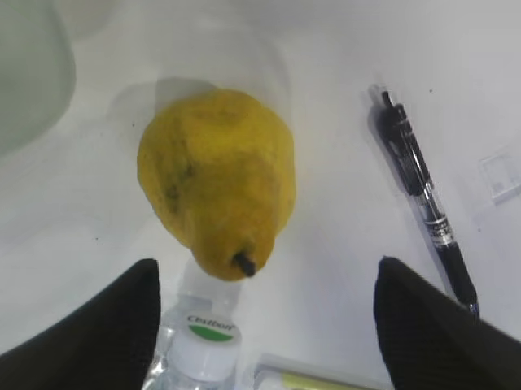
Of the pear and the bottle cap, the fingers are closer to the pear.
